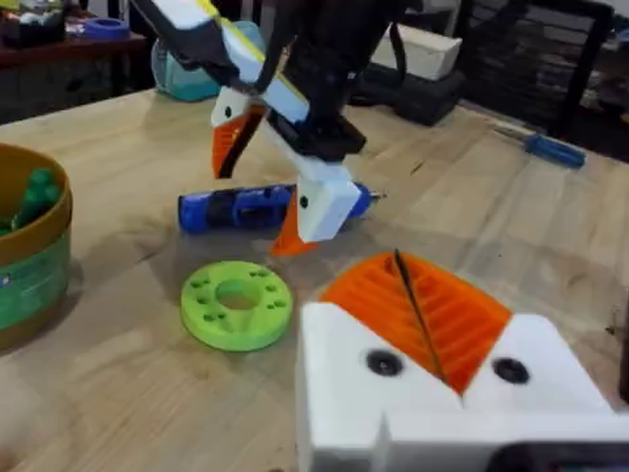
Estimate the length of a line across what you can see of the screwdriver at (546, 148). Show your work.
Actual span ≈ 15.0 cm
Edges: (494, 128), (583, 162)
Span in pixels = sqrt((583 - 494)^2 + (162 - 128)^2) = 95 px
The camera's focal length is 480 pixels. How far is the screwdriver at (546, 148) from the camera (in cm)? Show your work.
Depth = focal length * actual span / span in pixels = 480 * 15.0 / 95 = 75.8 cm
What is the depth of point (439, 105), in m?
0.776
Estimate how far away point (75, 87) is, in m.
2.294
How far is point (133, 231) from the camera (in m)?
0.455
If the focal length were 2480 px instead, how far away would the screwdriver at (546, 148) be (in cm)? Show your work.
Depth = focal length * actual span / span in pixels = 2480 * 15.0 / 95 = 391.6 cm
